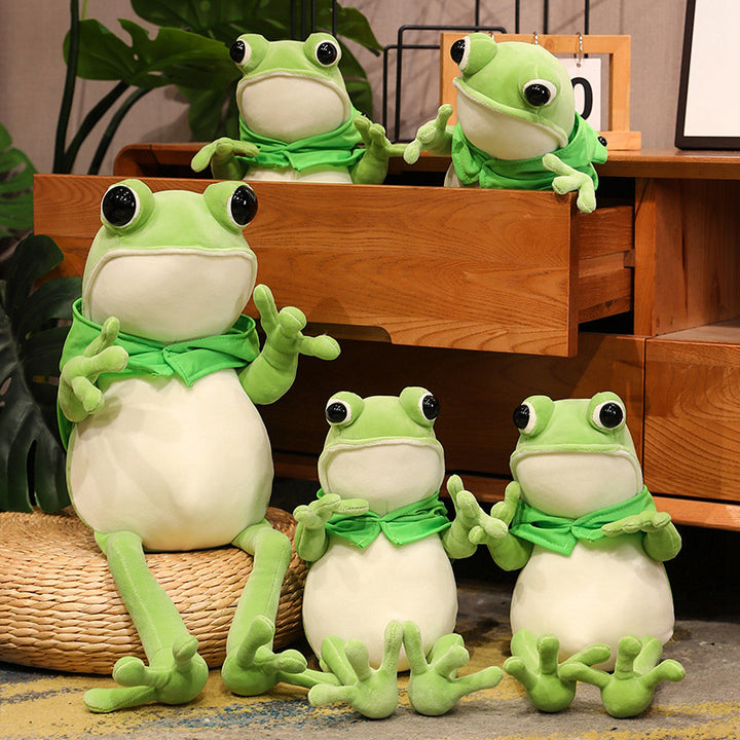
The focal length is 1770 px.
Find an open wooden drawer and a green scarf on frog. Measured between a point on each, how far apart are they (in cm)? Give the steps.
Open wooden drawer: at (408, 257), depth ≈ 231.2 cm
Green scarf on frog: at (163, 356), depth ≈ 227.1 cm
Difference across the image ≈ 34.0 cm
Depth difference = 231.2 − 227.1 = 4.1 cm
Distance = √(difference across the image² + depth difference²) = √(34.0² + 4.1²) = 34.2 cm
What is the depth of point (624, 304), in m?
2.405
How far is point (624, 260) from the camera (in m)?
2.388
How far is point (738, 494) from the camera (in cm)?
233.9
